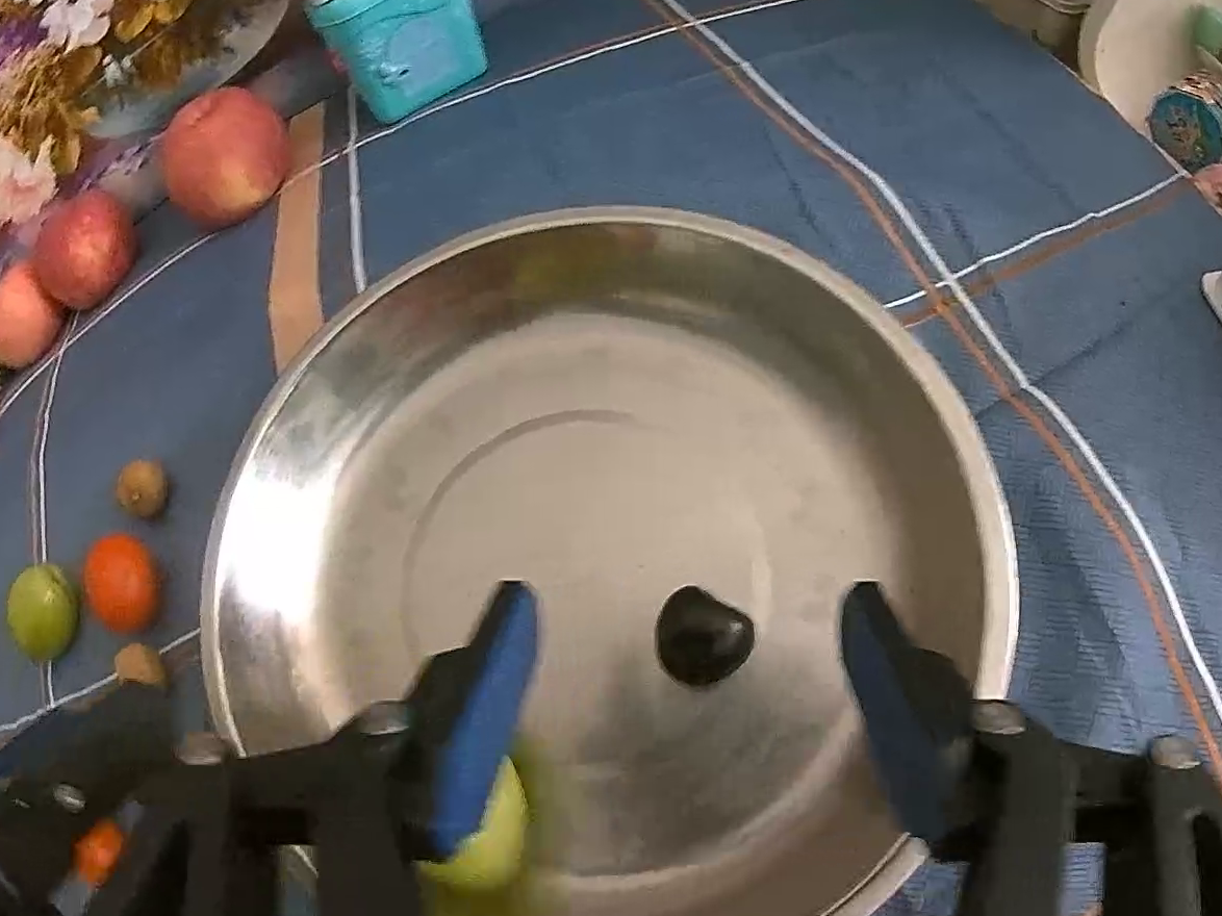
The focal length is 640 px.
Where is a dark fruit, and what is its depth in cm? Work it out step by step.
Pixel: (704, 638)
Edges: (658, 616), (741, 666)
Span in the image = sqrt((741 - 658)^2 + (666 - 616)^2) = 97 px
Real span ≈ 2.4 cm
Distance = focal length * real span / span in the image = 640 * 2.4 / 97 = 15.8 cm
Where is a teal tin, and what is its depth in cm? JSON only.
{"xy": [402, 24], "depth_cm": 24.3}
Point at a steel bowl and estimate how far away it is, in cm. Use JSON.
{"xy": [792, 362], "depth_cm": 19.1}
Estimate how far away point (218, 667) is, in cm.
14.1
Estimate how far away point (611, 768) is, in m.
0.15
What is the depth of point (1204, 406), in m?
0.18
